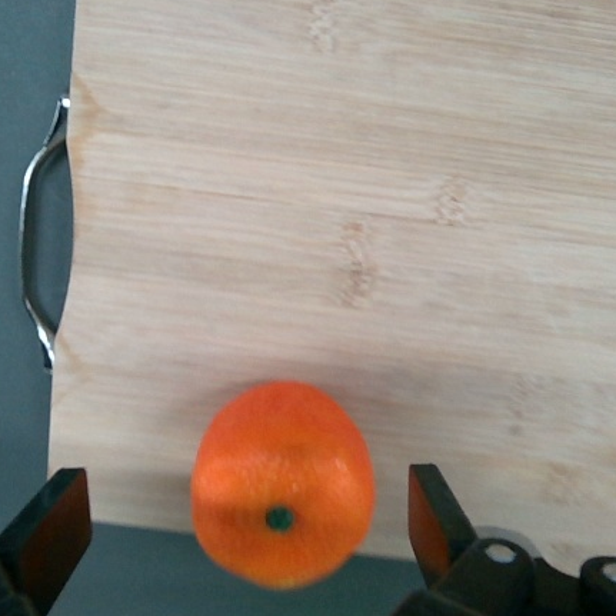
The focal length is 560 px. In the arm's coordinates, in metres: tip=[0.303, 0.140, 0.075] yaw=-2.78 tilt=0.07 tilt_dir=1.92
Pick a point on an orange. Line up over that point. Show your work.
Orange: pixel (283, 472)
Spot straight below the gripper: (254, 477)
Error right in the image ≈ 0.010 m
Error up in the image ≈ 0.001 m
Image right, in the arm's axes = (cos(yaw), sin(yaw)) = (cos(-2.78), sin(-2.78)) = (-0.935, -0.354)
Image up, in the arm's axes = (-sin(yaw), cos(yaw)) = (0.354, -0.935)
Move = error right × image right + error up × image up = 0.010 × (-0.935, -0.354) + 0.001 × (0.354, -0.935) = (-0.009, -0.004) m
New position = tip + move = (0.303, 0.140) + (-0.009, -0.004) = (0.294, 0.136) m
Length of the move = √((-0.009)² + (-0.004)²) = 0.010 m
Already lined up (within 0.02 m)? 0.010 < 0.02, so yes
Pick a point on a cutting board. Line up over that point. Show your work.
Cutting board: pixel (435, 195)
Spot straight below the gripper: (254, 477)
Error right in the image ≈ 0.070 m
Error up in the image ≈ 0.090 m
Image right, in the arm's axes = (cos(yaw), sin(yaw)) = (cos(-2.78), sin(-2.78)) = (-0.935, -0.354)
Image up, in the arm's axes = (-sin(yaw), cos(yaw)) = (0.354, -0.935)
Move = error right × image right + error up × image up = 0.070 × (-0.935, -0.354) + 0.090 × (0.354, -0.935) = (-0.034, -0.109) m
New position = tip + move = (0.303, 0.140) + (-0.034, -0.109) = (0.269, 0.031) m
Length of the move = √((-0.034)² + (-0.109)²) = 0.114 m
Already lined up (within 0.02 m)? 0.114 ≥ 0.02, so no
